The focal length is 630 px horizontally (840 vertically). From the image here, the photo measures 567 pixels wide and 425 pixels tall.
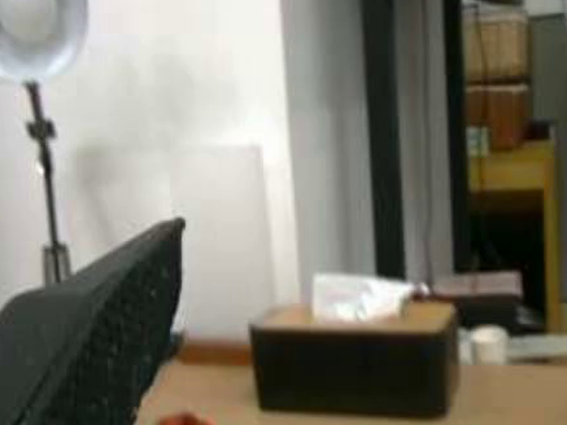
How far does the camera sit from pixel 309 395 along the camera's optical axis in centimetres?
72.1

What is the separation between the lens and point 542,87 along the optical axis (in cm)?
253.8

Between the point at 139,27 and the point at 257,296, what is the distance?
0.348 meters

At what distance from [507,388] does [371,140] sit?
14.62 inches

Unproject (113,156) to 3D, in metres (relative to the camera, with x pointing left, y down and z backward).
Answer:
(0.256, -0.064, -1.024)

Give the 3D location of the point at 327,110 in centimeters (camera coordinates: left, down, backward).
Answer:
(-7.1, -11.7, -98.1)

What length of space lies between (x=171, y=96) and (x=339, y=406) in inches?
17.48

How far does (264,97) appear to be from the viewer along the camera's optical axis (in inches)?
35.02

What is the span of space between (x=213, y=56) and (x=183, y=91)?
64 mm

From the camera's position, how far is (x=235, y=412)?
2.497 ft

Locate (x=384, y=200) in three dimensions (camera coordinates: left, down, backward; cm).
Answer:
(-15.9, -1.3, -97.4)

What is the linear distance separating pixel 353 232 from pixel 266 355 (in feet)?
1.222

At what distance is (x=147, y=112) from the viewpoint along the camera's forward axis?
98.2 centimetres

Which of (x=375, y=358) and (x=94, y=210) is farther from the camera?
(x=94, y=210)

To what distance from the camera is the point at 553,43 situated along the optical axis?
98.01 inches

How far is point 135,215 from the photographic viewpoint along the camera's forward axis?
1.021 meters

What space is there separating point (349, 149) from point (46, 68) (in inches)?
19.35

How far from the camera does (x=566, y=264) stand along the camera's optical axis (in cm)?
261.6

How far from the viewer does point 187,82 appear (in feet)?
3.093

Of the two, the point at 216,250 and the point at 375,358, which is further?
the point at 216,250

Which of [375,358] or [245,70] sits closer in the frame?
[375,358]
